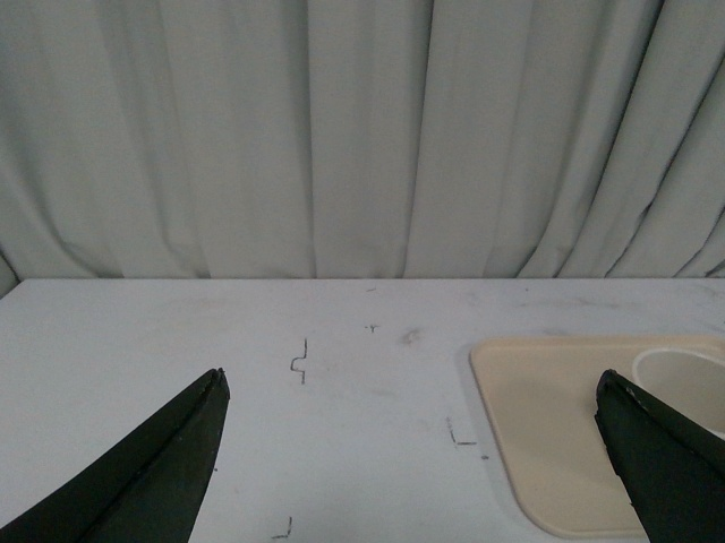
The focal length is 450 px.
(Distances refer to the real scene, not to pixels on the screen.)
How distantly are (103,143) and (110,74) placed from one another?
0.076 metres

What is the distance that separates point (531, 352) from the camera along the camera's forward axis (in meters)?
0.497

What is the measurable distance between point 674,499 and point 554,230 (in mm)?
551

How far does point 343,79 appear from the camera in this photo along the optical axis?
0.459 meters

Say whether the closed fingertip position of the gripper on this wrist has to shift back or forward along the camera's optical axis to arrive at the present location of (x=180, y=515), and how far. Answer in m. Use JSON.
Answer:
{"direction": "back", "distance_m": 0.021}

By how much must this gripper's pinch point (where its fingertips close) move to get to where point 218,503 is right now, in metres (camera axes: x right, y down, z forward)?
(-0.118, 0.151, 0.240)

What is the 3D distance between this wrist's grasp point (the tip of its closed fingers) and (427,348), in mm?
411

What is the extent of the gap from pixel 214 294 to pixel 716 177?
2.088 ft

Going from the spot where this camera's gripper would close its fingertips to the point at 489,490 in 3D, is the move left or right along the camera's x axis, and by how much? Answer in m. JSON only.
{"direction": "right", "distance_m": 0.092}

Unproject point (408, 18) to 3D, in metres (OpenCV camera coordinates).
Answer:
(0.045, -0.250, 0.432)

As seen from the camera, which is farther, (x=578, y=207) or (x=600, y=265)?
(x=600, y=265)

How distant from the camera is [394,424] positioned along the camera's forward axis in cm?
41.1

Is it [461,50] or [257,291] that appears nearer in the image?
[461,50]

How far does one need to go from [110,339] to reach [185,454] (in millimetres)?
500

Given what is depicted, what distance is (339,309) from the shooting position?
56.9 cm

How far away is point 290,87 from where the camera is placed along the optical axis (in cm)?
47.2

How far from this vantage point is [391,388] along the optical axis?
451 mm

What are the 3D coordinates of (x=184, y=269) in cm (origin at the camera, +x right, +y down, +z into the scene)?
(-24.2, -1.1, 61.4)

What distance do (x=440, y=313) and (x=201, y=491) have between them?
49.2 cm

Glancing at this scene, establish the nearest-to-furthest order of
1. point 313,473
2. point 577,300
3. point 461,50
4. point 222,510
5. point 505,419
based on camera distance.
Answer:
point 222,510, point 313,473, point 505,419, point 461,50, point 577,300

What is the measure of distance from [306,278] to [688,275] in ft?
1.800

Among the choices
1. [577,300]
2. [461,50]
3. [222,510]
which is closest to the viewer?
[222,510]

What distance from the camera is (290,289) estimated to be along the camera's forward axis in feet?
1.991

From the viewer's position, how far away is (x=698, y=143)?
509 millimetres

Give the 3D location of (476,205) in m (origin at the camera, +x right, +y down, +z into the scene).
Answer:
(0.140, -0.089, 0.554)

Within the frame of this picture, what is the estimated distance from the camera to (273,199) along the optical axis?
542mm

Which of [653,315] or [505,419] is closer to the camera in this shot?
[505,419]
